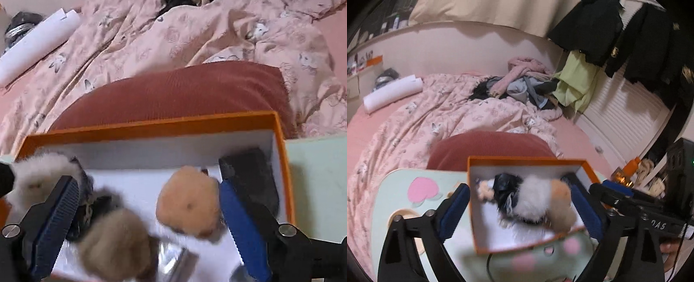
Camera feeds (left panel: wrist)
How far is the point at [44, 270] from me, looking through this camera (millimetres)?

about 67 millimetres

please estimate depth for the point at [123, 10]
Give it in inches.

about 34.4 inches

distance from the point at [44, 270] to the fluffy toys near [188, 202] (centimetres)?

about 13.2 centimetres

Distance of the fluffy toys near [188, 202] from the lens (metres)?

about 0.189 metres

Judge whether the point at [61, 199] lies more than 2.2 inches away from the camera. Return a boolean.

true

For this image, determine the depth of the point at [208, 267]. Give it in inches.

about 7.2 inches

